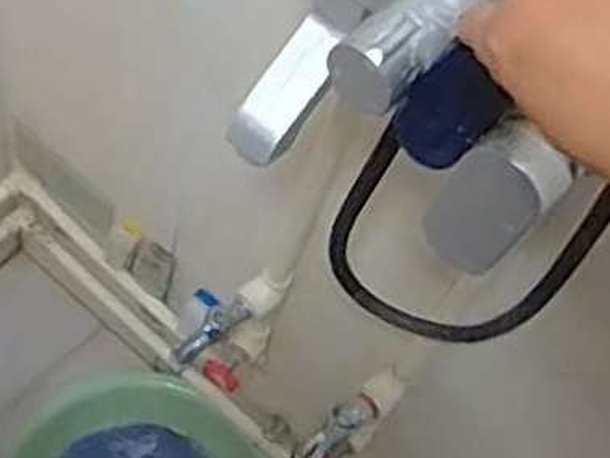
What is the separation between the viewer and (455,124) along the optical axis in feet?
1.539

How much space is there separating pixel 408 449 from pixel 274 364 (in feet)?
0.903

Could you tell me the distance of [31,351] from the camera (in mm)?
1594

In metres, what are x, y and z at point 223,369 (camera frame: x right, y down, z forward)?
(-0.097, 0.165, 1.146)

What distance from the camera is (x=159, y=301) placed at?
1.343 meters

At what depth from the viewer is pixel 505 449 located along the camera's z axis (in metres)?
1.477

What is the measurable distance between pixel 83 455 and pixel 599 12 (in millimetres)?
1330

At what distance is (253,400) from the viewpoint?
1.449 m

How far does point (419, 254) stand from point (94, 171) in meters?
0.519

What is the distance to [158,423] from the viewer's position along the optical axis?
4.997 ft

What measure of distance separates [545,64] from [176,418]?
50.03 inches

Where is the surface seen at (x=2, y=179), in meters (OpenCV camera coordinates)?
(-0.439, -0.072, 1.403)

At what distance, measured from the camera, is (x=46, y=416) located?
4.929 ft

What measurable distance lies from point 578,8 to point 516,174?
0.127 metres

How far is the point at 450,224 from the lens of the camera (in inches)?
19.23

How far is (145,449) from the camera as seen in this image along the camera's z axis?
4.970 ft

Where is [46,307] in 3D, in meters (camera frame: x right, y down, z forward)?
(-0.432, 0.131, 1.606)
